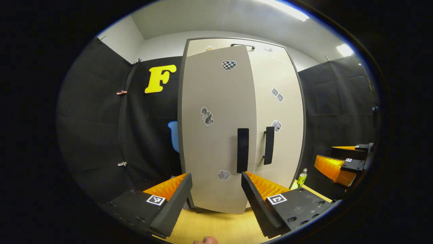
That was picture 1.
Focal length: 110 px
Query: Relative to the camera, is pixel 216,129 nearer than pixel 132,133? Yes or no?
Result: Yes
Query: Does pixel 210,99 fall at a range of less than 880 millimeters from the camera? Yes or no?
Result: Yes
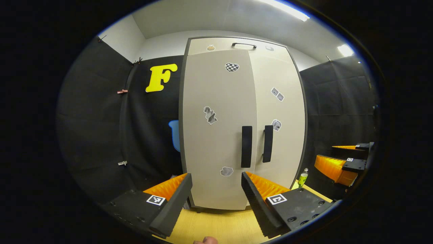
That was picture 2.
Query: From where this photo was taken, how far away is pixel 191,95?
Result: Around 370 millimeters
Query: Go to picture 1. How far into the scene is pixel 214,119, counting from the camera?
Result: Around 353 millimeters
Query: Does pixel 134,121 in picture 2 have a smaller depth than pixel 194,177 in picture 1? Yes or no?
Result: No
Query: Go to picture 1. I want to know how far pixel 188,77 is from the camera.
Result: Around 372 millimeters
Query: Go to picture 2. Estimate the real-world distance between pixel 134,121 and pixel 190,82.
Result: Around 754 millimeters
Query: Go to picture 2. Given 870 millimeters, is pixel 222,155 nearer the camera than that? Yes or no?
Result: Yes
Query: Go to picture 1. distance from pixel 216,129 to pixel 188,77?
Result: Around 249 millimeters
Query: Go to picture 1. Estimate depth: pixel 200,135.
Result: Around 367 millimeters
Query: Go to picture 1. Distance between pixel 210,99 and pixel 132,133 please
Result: Around 855 millimeters
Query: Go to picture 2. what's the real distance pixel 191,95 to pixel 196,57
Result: Around 198 millimeters
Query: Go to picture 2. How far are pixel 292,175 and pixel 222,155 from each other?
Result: Around 374 millimeters
